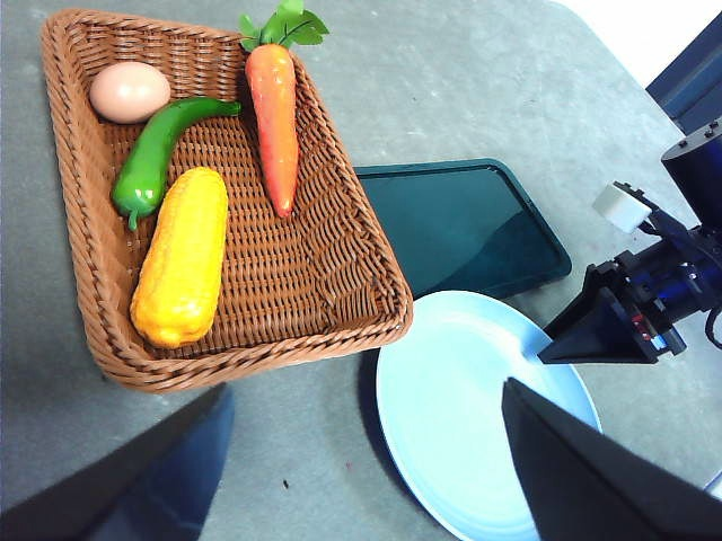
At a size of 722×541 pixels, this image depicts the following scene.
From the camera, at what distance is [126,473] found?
3.20 inches

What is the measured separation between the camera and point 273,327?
35.7 cm

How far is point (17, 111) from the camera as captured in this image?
0.380 m

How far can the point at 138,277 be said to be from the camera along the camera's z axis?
1.082ft

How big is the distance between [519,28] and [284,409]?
0.805 metres

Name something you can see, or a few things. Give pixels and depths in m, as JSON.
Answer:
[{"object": "green pepper", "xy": [153, 157], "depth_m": 0.356}, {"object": "corn", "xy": [181, 258], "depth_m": 0.305}, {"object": "black tray", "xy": [461, 225], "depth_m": 0.521}, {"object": "egg", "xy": [128, 90], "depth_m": 0.375}, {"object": "carrot", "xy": [273, 107], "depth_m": 0.410}]

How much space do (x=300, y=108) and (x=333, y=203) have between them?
0.099 metres

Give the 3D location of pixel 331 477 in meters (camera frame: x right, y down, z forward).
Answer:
(-0.025, 0.133, 0.330)

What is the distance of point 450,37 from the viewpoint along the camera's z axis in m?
0.753

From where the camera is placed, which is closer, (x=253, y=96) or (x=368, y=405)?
(x=368, y=405)

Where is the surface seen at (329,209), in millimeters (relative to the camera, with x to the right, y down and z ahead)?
(-31, -49, 399)

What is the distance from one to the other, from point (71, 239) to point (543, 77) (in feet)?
2.458

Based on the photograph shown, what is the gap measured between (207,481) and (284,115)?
1.154 ft

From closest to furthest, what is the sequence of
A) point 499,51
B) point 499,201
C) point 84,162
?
point 84,162 < point 499,201 < point 499,51

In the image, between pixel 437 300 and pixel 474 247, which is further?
pixel 474 247

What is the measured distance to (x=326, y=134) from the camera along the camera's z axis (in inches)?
16.28

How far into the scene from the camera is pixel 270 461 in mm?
319

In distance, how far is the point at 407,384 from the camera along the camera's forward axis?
389 mm
